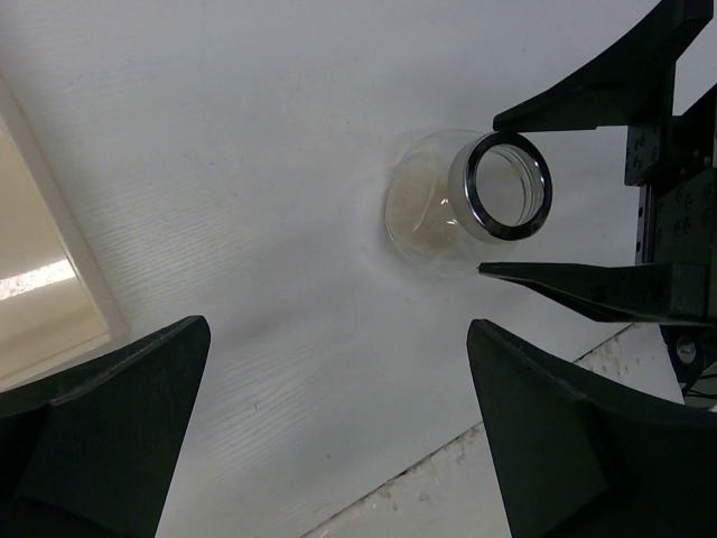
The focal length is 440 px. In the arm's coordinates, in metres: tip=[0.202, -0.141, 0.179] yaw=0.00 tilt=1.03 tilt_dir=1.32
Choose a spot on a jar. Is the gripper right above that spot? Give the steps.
Jar: pixel (468, 191)
Where the gripper would land: (256, 322)
Offset right in the picture ≈ 0.100 m
Offset up in the picture ≈ 0.075 m
Picture right, in the arm's axes = (cos(yaw), sin(yaw)) = (cos(0.00), sin(0.00)) = (1.000, 0.000)
Picture up, in the arm's axes = (-sin(yaw), cos(yaw)) = (0.000, 1.000)
Move = offset right · picture right + offset up · picture up = 0.100 · (1.000, 0.000) + 0.075 · (0.000, 1.000) = (0.100, 0.075) m
Goal = tip + move = (0.202, -0.141) + (0.100, 0.075) = (0.302, -0.066) m
Length of the move = √(0.100² + 0.075²) = 0.125 m
Lined up (within 0.02 m)? 0.125 ≥ 0.02, so no
